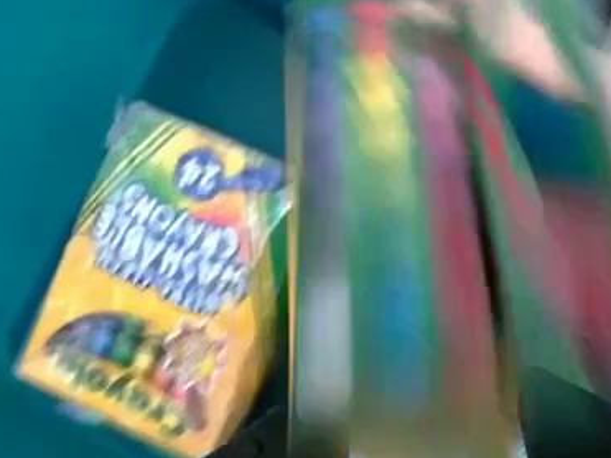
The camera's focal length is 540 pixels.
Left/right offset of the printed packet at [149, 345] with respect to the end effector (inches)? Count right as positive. -3.4
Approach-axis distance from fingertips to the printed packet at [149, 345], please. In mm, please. 58
